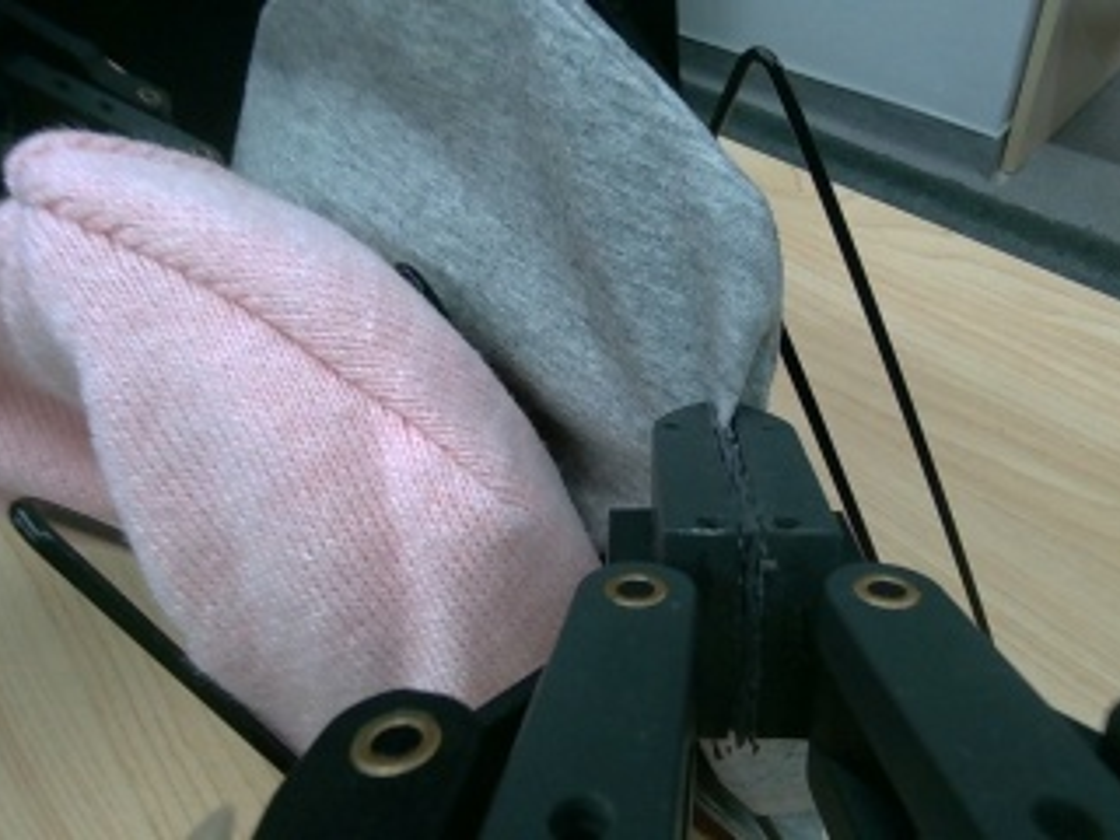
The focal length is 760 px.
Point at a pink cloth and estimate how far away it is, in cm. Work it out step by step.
Pixel: (194, 376)
Opposite edges: (145, 573), (389, 267)
Size in pixels = √((389 − 145)² + (573 − 267)²) = 391 px
True size ≈ 5.5 cm
Distance = focal length × true size ÷ size in pixels = 760 × 5.5 ÷ 391 = 10.7 cm
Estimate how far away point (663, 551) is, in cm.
8.1
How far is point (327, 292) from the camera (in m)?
0.11
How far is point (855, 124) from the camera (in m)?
1.47
